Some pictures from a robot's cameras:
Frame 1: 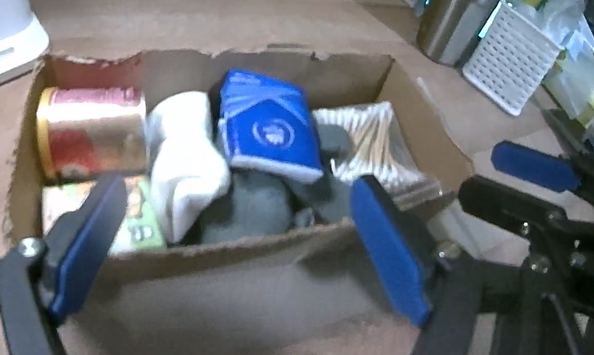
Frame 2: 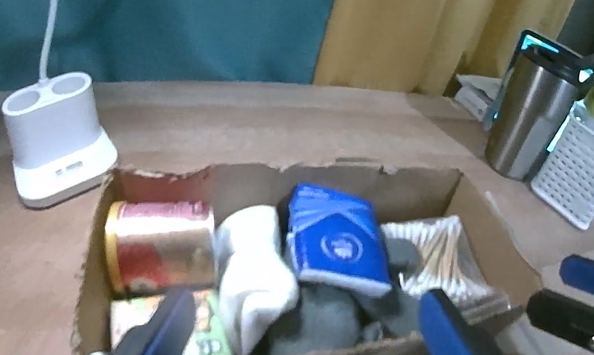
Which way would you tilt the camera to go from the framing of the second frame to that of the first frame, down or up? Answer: down
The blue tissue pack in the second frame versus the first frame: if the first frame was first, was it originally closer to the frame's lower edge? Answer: no
